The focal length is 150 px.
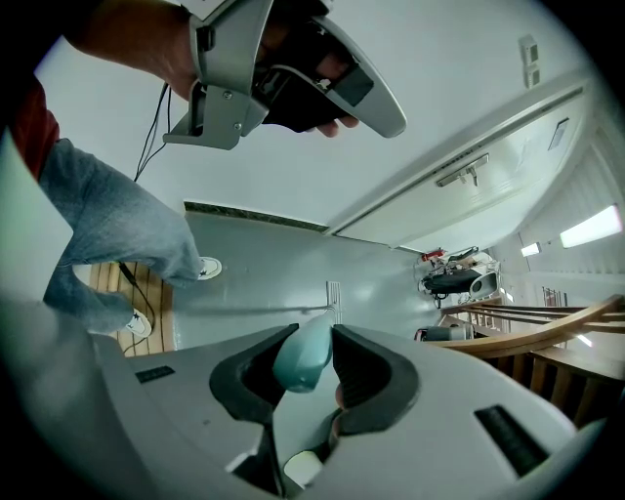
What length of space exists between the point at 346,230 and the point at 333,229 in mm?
148

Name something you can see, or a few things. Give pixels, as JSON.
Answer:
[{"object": "teal grip", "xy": [299, 361]}]

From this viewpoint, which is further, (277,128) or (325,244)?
(325,244)

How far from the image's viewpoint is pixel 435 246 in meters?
2.374

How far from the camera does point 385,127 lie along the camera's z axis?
0.094m

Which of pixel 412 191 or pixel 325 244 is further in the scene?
pixel 325 244

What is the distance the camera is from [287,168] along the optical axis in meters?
0.710

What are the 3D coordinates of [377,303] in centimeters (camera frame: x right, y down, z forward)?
(66.5, 58.8, 141.6)

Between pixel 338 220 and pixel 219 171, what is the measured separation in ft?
3.127

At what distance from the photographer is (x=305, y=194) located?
0.921 meters

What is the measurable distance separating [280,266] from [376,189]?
0.864 metres

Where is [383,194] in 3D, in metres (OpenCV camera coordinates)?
(0.508, -0.381, 0.988)

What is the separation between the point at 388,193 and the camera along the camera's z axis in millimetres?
969

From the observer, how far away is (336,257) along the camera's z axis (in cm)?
133.8

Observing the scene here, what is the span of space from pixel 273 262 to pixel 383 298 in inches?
48.49

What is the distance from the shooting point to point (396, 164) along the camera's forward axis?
0.741 meters

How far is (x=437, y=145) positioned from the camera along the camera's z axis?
59.9cm

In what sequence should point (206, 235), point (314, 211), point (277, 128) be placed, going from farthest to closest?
1. point (314, 211)
2. point (206, 235)
3. point (277, 128)
